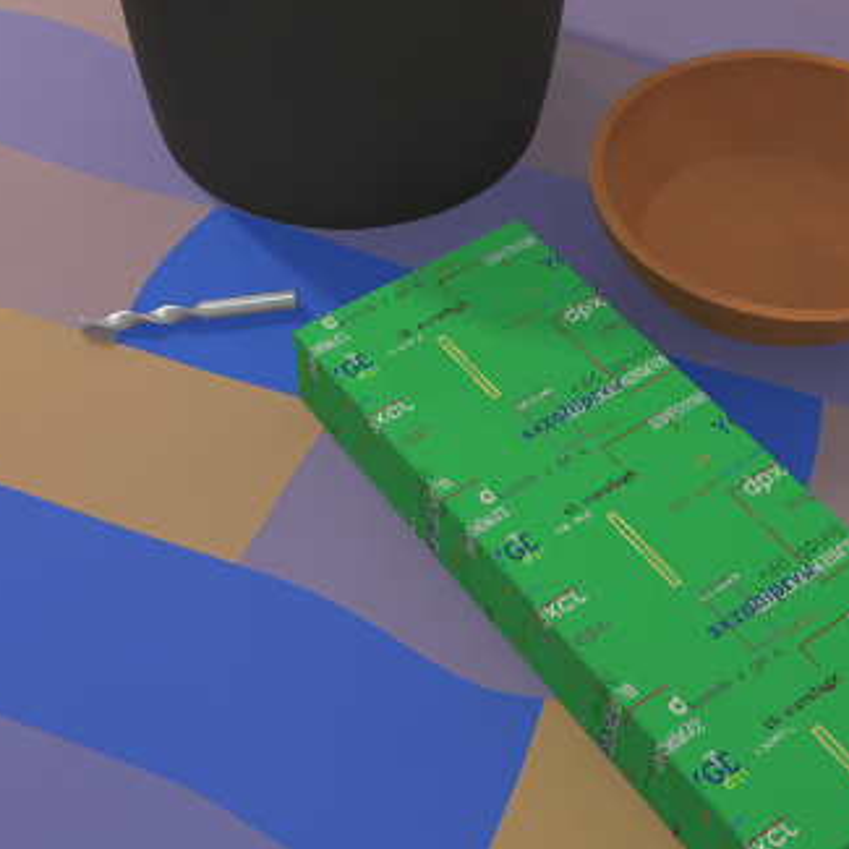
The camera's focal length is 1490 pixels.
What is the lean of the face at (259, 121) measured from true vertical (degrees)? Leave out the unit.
3
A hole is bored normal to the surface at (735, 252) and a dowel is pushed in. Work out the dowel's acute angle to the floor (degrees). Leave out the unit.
90
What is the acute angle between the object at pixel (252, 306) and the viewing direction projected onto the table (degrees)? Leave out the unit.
80
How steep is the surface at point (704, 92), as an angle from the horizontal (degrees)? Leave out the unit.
66
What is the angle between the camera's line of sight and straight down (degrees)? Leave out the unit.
39
